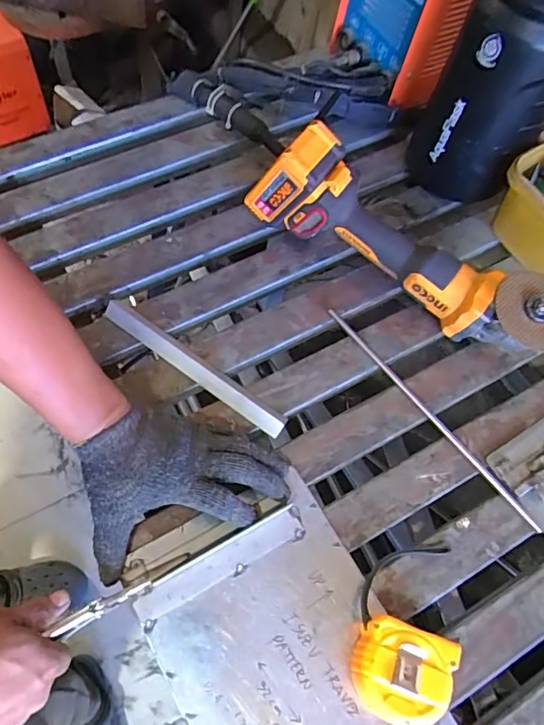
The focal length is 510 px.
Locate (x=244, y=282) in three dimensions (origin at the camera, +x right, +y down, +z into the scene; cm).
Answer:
(-3.5, -9.2, 60.4)

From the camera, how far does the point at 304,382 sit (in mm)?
563

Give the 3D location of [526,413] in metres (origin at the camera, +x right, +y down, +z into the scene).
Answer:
(0.274, 0.058, 0.580)

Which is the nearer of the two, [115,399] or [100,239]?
[115,399]

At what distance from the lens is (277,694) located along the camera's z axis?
1.370 feet

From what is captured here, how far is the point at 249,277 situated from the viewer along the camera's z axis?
612 millimetres

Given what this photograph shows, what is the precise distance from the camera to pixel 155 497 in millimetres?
440

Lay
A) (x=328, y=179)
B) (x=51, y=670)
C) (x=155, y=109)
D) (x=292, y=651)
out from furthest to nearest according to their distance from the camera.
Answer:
(x=155, y=109), (x=328, y=179), (x=292, y=651), (x=51, y=670)

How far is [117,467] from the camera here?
441 mm

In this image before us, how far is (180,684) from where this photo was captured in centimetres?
41.0

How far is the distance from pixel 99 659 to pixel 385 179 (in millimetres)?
1144

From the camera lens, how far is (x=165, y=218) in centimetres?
64.4

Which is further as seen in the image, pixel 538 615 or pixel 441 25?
pixel 441 25

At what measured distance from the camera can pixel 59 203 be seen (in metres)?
0.631

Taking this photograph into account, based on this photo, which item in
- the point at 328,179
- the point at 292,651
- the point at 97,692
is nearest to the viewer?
the point at 292,651

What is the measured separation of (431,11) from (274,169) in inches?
10.85

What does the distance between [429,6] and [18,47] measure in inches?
55.75

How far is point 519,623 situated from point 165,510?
34.5cm

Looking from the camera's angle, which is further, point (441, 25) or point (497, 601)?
point (441, 25)

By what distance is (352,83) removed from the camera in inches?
28.73

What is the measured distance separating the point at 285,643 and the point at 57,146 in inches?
25.99

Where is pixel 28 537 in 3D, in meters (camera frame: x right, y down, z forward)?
(-0.634, 0.454, 1.223)

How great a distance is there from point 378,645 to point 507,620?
0.140 meters
